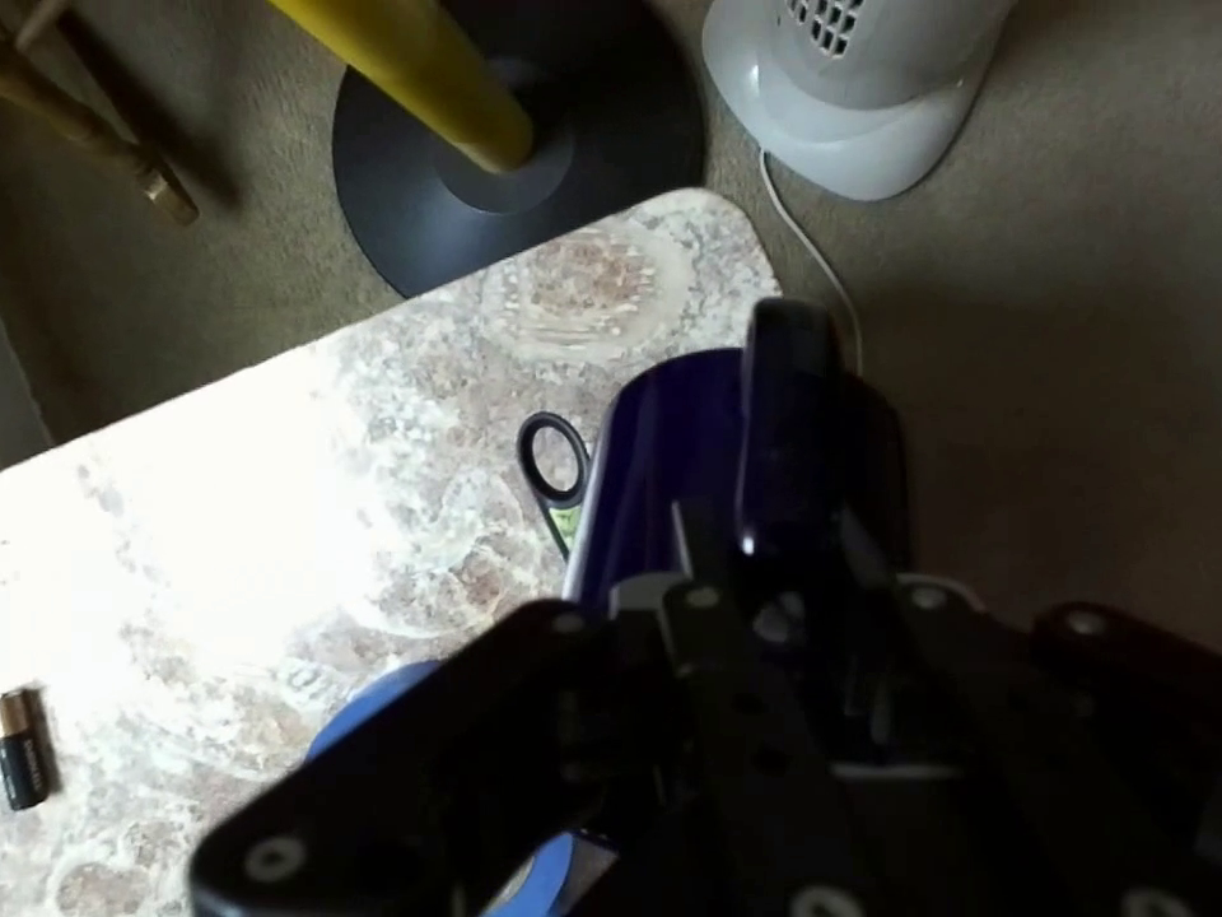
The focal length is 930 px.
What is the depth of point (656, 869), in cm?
8.4
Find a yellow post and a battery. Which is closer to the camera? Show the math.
Yellow post: at (402, 42), depth ≈ 52.1 cm
Battery: at (17, 749), depth ≈ 38.8 cm
Comparison: 38.8 < 52.1
Closer to the camera: battery
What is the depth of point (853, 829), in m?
0.077
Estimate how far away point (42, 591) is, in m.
0.391
